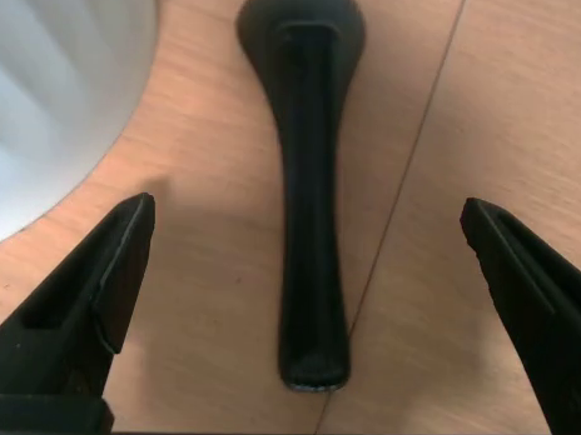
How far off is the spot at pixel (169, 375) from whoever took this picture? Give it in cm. It's roughly 12.6 cm from the lens.
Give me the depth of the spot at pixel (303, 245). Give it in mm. Its depth is about 135 mm.
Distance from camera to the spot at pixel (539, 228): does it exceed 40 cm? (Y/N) N
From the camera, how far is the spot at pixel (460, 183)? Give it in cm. About 15.5 cm.
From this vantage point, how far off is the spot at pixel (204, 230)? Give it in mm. Close to 138 mm.
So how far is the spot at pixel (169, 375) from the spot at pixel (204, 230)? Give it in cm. Straight line: 4.8 cm.
